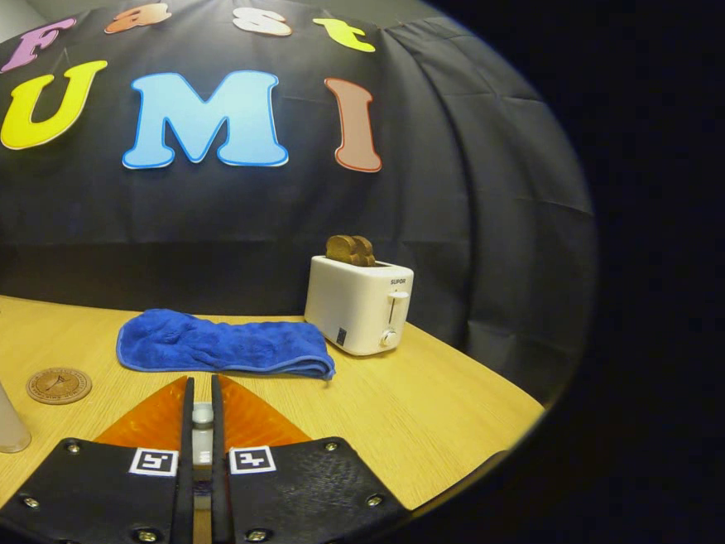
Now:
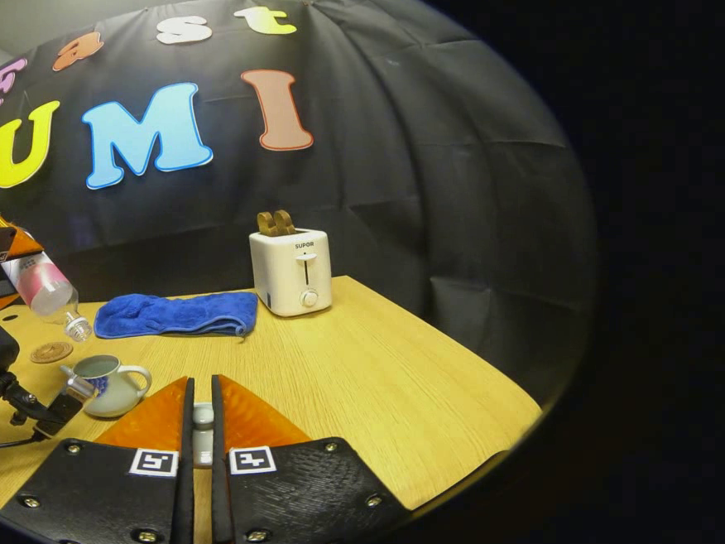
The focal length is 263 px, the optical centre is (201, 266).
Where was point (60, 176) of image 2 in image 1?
[88, 146]
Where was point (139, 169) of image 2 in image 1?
[196, 155]
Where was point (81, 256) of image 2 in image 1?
[96, 249]
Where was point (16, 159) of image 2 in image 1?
[37, 118]
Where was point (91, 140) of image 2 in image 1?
[139, 110]
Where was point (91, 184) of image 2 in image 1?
[128, 161]
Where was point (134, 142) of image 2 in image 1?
[194, 123]
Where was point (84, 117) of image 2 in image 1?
[135, 84]
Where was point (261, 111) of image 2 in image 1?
[340, 122]
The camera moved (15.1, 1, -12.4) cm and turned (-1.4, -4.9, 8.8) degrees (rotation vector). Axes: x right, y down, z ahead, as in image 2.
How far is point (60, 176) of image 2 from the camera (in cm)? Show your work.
In image 1: (88, 146)
Lens distortion: too large to triangulate
Depth by eye ≈ 65.4 cm
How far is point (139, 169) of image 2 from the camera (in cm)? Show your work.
In image 1: (196, 155)
Lens distortion: too large to triangulate
Depth by eye ≈ 63.2 cm
